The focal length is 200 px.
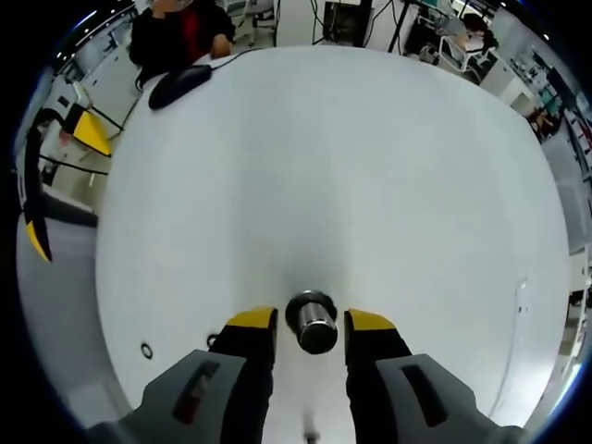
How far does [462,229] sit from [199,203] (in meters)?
0.265

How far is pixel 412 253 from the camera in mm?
152

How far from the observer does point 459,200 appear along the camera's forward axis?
6.51 inches

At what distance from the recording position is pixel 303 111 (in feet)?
0.611

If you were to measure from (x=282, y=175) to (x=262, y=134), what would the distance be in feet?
0.175

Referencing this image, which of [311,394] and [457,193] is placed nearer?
[311,394]

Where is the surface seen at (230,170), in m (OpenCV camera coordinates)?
(-0.067, -0.052, 0.168)

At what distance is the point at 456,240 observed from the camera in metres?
0.155

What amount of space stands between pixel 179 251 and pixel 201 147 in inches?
4.27

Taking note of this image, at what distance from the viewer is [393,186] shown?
167 millimetres

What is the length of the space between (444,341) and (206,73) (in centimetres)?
44.4

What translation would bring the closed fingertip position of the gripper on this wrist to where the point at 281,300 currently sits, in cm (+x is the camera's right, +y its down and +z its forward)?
(-2.0, -0.6, 1.7)

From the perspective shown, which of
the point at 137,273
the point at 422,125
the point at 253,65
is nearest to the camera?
the point at 137,273

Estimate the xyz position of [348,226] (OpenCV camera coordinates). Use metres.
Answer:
(0.037, -0.001, 0.157)

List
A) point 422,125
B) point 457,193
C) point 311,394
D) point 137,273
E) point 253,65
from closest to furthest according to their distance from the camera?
point 311,394
point 137,273
point 457,193
point 422,125
point 253,65

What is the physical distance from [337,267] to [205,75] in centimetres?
30.8

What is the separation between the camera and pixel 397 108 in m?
0.193

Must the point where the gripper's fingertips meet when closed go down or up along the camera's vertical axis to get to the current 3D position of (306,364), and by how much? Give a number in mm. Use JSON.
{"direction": "down", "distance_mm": 49}

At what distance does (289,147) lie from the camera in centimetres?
17.4

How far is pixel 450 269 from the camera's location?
148mm

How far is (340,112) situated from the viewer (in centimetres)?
18.7

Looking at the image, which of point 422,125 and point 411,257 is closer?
point 411,257

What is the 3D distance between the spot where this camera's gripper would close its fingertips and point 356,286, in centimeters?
4.5

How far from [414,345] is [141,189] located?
0.324 m

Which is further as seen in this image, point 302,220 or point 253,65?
point 253,65

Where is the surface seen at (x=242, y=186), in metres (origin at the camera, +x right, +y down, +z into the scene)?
(-0.053, -0.035, 0.164)

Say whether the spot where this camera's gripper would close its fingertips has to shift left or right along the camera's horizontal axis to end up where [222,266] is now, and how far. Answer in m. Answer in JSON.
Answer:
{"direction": "left", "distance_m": 0.070}
